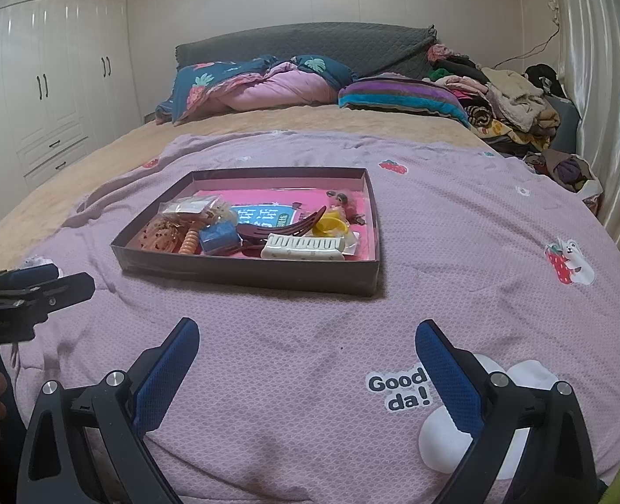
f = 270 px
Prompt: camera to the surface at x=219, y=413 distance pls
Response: roughly 159 mm

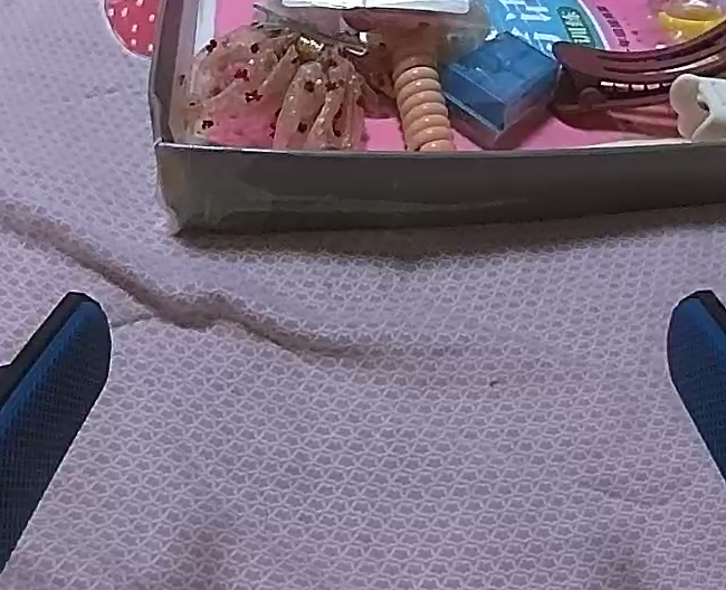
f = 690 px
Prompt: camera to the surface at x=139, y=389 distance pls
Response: roughly 195 mm

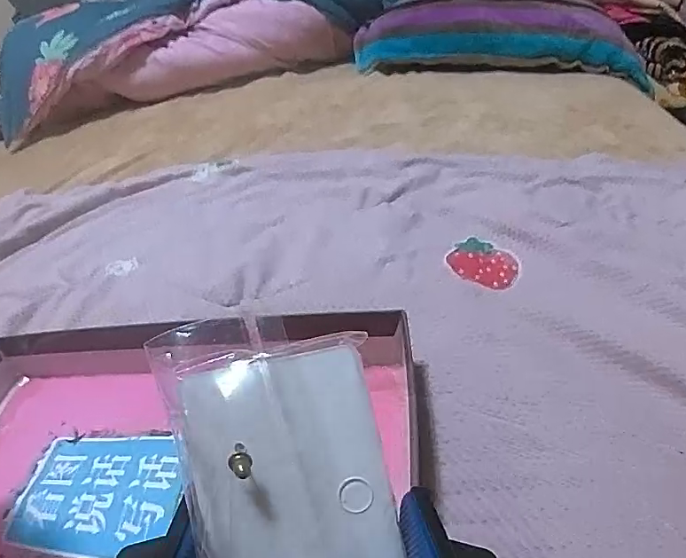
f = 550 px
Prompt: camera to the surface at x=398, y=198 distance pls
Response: roughly 525 mm

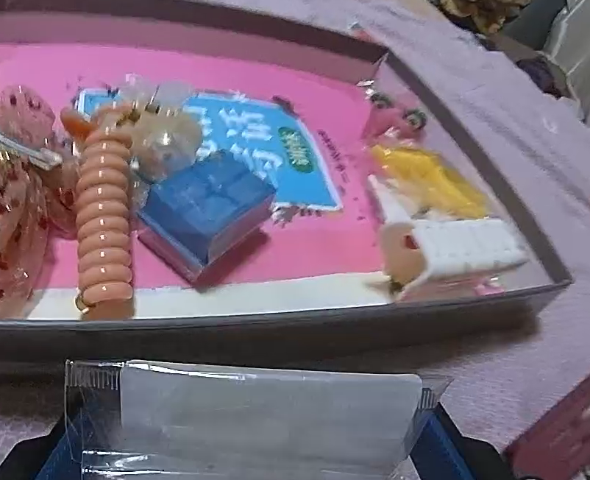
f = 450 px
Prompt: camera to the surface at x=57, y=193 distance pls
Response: roughly 136 mm

